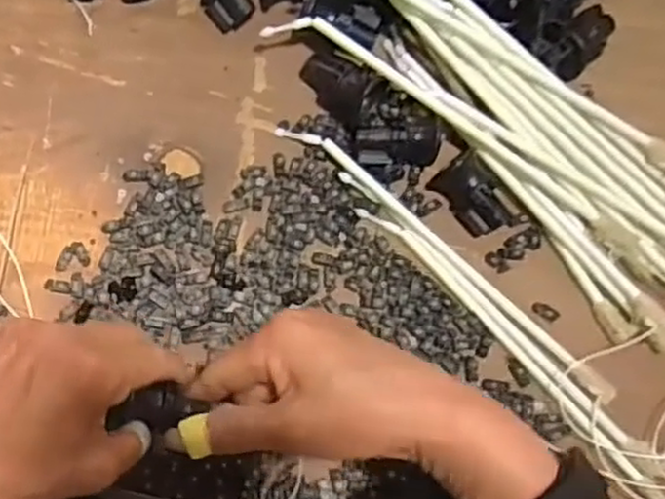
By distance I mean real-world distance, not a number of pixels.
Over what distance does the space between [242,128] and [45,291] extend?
0.153 metres

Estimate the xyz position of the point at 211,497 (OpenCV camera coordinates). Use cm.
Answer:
(-6.7, 13.9, 39.4)

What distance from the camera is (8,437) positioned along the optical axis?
27.0 cm

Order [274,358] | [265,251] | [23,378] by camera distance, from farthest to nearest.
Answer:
[265,251]
[274,358]
[23,378]

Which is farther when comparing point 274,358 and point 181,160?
point 181,160

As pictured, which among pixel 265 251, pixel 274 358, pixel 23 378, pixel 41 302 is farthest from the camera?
pixel 265 251

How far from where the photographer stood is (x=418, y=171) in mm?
469

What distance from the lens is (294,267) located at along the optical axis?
1.438 feet

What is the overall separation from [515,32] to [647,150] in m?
0.102

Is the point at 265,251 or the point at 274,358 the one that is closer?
the point at 274,358

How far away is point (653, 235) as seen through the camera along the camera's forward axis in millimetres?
485

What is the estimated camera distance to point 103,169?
425 millimetres

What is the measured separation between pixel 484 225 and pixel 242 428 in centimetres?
21.9

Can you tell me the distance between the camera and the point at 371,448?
1.005ft

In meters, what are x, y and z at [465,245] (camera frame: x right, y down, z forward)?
(0.074, 0.000, 0.472)

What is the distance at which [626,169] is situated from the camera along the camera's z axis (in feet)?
1.585

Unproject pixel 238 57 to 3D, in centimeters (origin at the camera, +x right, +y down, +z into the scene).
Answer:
(-6.0, -11.4, 46.1)

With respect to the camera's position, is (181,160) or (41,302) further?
(181,160)

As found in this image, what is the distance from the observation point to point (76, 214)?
1.356ft

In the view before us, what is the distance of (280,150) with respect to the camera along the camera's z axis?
17.88 inches

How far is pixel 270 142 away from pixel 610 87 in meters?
0.209

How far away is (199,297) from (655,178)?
272 millimetres

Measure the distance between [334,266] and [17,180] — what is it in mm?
192
